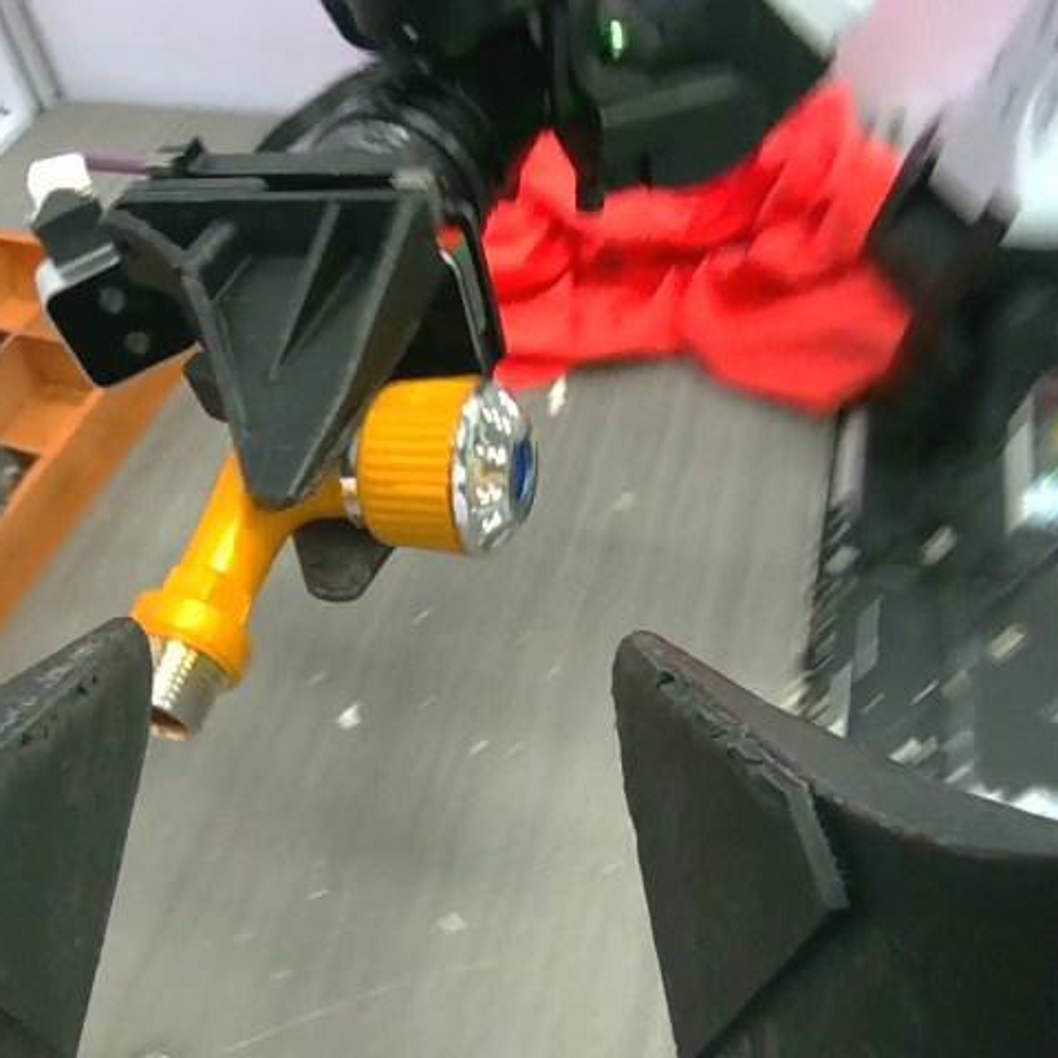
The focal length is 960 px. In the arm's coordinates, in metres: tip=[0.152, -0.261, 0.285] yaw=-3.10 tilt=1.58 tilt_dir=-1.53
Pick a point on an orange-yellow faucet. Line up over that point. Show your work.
Orange-yellow faucet: at (428, 483)
Spot straight below the gripper: (492, 1048)
Error right in the picture ≈ 0.008 m, ignoring height (the point only appears left of the landing spot because of the viewpoint)
Error up in the picture ≈ 0.048 m
Picture right, in the arm's axes = (cos(yaw), sin(yaw)) = (cos(-3.10), sin(-3.10)) = (-0.999, -0.042)
Picture up, in the arm's axes = (-sin(yaw), cos(yaw)) = (0.042, -0.999)
Move = error right × picture right + error up × picture up = 0.008 × (-0.999, -0.042) + 0.048 × (0.042, -0.999) = (-0.006, -0.048) m
Goal = tip + move = (0.152, -0.261) + (-0.006, -0.048) = (0.146, -0.309) m
Distance to move = √((-0.006)² + (-0.048)²) = 0.048 m
Already lined up (within 0.02 m)? 0.048 ≥ 0.02, so no
